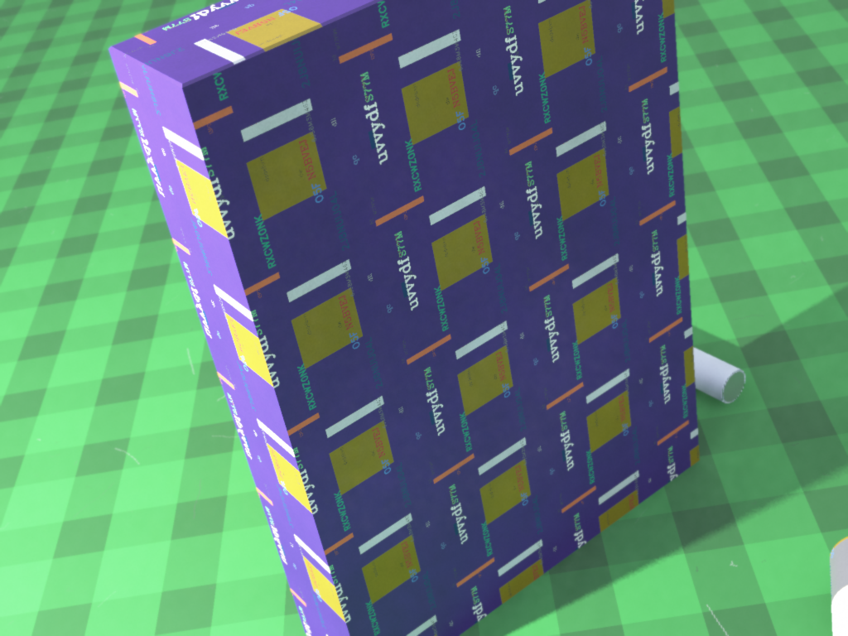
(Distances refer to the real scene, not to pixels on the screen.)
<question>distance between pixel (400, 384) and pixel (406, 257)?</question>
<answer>Approximately 2.0 inches.</answer>
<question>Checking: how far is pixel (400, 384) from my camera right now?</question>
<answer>About 17.5 inches.</answer>
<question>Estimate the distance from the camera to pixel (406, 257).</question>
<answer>Estimated at 16.7 inches.</answer>
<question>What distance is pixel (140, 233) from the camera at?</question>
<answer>The camera is 34.0 inches from pixel (140, 233).</answer>
